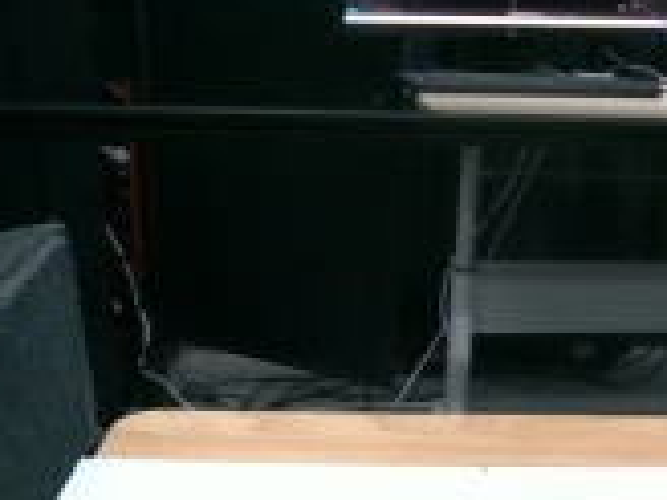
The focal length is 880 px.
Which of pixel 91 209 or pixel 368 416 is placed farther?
pixel 91 209

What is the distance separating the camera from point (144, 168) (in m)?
2.010

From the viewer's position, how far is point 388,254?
181.8 cm

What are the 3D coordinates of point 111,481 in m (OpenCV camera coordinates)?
(-0.092, 0.098, 0.373)

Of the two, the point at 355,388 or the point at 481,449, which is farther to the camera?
the point at 355,388

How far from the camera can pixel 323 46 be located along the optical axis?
6.134 feet

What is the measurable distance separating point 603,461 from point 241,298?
1626 mm

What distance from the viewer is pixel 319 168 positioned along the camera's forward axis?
1860mm

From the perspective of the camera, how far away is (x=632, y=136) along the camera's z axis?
102.9 centimetres

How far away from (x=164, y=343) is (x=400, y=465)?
170.2 centimetres

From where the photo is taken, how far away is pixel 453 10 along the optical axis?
1581mm

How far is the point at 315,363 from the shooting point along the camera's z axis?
196.2cm

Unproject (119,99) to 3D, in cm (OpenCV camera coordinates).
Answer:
(-43.4, -30.7, 187.8)

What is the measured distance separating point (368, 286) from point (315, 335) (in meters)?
0.174

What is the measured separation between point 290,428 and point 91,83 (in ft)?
3.442

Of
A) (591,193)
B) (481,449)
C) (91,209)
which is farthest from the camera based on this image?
(591,193)

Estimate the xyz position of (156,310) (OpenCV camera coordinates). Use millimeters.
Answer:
(-400, 143, 2055)

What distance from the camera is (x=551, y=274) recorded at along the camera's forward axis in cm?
176.8

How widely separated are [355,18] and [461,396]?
2.413ft

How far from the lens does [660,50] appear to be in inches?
72.35

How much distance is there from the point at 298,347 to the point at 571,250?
72.4 centimetres

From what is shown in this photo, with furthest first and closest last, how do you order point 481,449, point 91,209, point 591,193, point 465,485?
1. point 591,193
2. point 91,209
3. point 481,449
4. point 465,485

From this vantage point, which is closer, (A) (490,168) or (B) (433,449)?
(B) (433,449)
